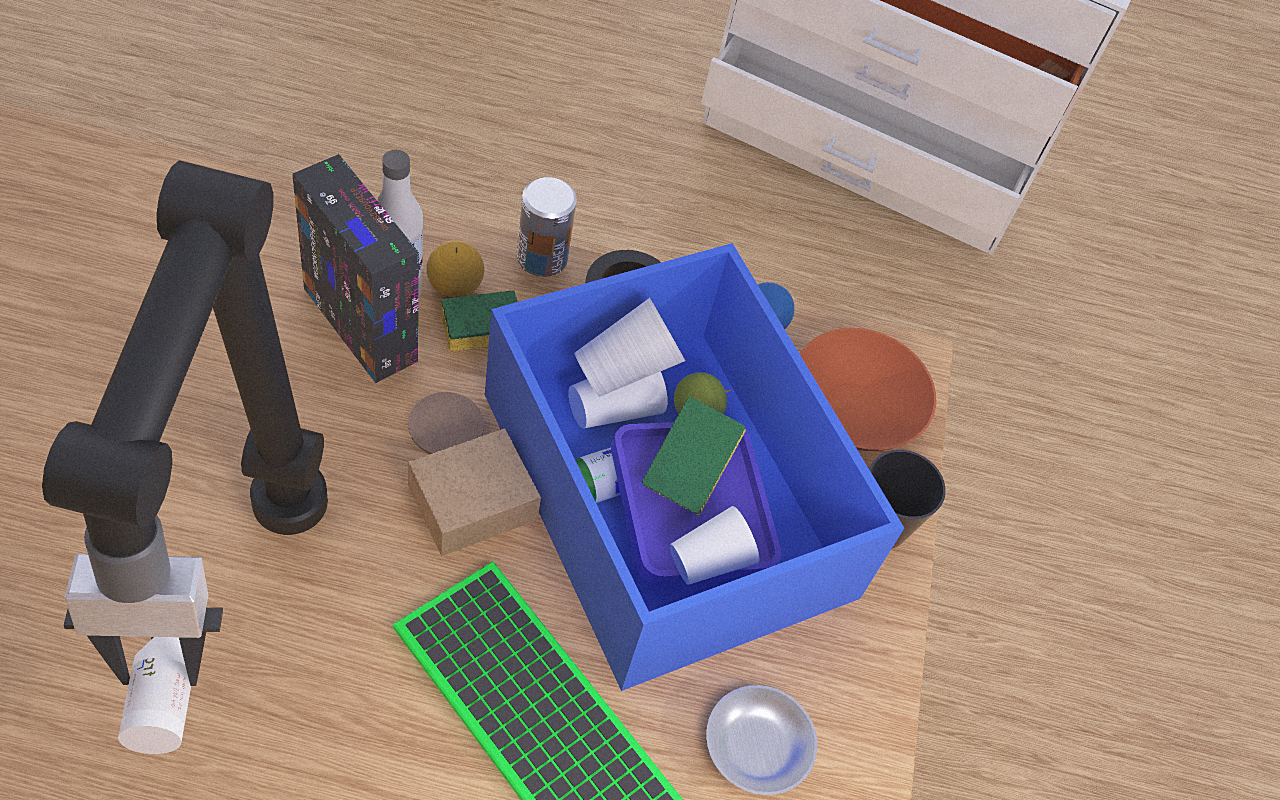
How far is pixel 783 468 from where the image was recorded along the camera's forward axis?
64.58 inches

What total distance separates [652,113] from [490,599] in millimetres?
1622

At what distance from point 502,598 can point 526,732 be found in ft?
0.49

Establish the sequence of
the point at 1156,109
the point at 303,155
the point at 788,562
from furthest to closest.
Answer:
the point at 1156,109, the point at 303,155, the point at 788,562

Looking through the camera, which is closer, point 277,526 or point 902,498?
point 277,526

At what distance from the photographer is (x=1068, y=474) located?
2.53 meters

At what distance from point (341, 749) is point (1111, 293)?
1.95m

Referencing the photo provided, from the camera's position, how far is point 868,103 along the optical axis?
9.028 ft

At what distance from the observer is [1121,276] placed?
2.82 metres

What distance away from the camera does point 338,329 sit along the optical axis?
5.464ft

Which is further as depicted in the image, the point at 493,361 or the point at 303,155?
the point at 303,155

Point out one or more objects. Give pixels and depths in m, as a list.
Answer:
- sponge [471, 318]: 1.678 m

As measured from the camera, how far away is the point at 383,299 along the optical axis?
1523 mm

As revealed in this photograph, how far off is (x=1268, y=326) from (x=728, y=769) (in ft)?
6.16

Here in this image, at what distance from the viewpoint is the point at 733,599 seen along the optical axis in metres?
1.39

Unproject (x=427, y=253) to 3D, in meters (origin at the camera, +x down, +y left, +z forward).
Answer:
(-0.186, 0.270, 1.763)

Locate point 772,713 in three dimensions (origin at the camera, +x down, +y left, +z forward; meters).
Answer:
(0.333, -0.141, 1.477)

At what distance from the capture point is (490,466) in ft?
5.06
